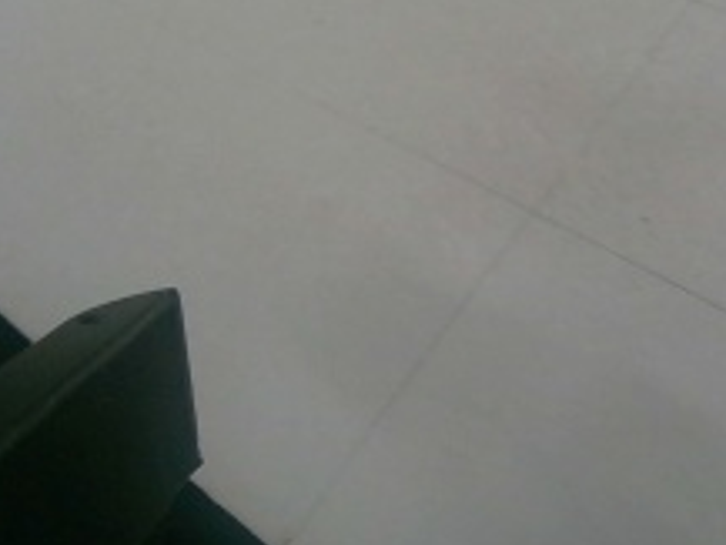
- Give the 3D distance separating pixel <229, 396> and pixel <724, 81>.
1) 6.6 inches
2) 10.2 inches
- 1)
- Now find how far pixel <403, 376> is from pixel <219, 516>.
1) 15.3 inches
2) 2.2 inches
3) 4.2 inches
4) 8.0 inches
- 2)
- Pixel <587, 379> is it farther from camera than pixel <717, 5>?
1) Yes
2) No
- 2)
